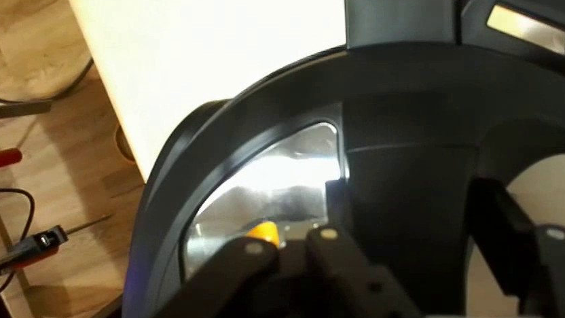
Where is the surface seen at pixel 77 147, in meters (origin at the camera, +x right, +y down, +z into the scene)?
(-0.570, -0.033, 1.453)

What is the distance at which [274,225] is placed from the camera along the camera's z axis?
19.2 centimetres

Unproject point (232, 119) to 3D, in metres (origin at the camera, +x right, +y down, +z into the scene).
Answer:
(-0.019, -0.015, 0.193)

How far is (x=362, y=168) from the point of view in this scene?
0.167 metres

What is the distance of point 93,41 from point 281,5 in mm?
190

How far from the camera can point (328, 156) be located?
0.181 metres

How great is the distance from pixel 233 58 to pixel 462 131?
1.093ft

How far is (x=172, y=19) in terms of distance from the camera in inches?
18.80

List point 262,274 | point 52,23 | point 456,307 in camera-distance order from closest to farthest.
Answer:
point 262,274 → point 456,307 → point 52,23

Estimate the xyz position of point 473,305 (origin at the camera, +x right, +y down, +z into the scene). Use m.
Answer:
(0.066, 0.051, 0.167)

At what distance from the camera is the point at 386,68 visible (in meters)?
0.174

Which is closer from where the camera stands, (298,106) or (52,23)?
(298,106)

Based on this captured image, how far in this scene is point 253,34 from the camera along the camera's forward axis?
18.16 inches

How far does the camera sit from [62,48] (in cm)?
141.0

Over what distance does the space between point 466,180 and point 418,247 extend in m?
0.027

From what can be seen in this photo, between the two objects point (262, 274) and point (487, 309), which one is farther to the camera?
point (487, 309)

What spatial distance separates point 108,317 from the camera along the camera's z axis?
31.64 inches

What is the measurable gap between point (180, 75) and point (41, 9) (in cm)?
112.0

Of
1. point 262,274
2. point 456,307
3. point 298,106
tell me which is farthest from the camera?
point 298,106

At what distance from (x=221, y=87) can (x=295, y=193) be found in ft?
1.003

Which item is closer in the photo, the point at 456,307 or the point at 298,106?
the point at 456,307

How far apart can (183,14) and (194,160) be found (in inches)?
12.26

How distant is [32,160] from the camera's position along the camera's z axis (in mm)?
1489
